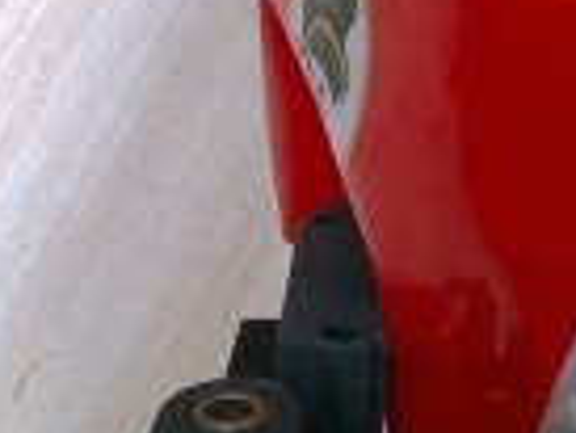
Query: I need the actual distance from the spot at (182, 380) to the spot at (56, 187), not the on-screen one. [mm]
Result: 52 mm
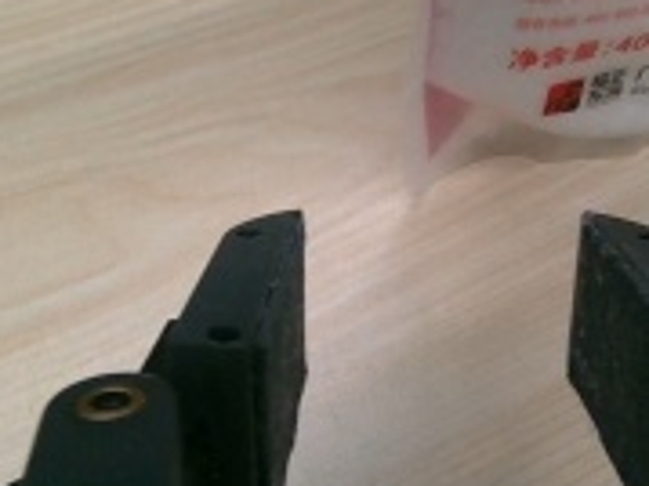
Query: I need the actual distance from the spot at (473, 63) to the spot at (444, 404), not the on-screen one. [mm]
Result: 65 mm
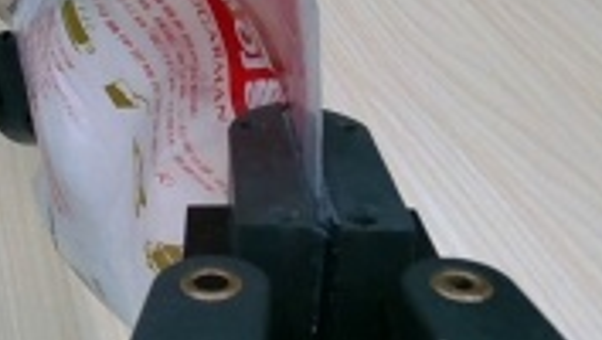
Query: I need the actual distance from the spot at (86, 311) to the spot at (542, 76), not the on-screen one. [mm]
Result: 297 mm
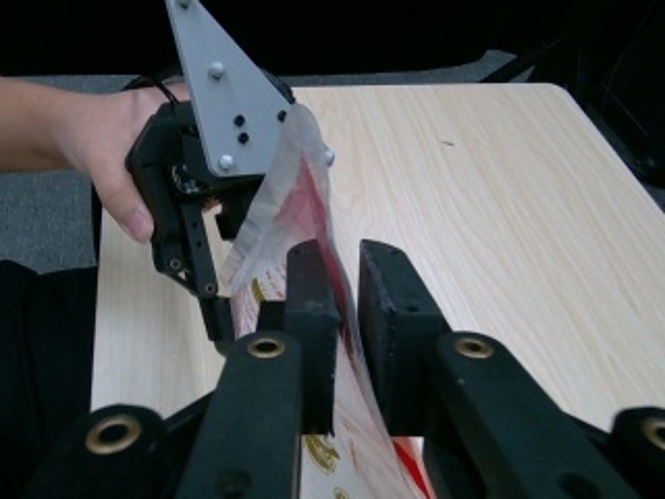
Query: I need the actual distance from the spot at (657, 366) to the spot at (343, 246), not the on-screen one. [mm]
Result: 296 mm
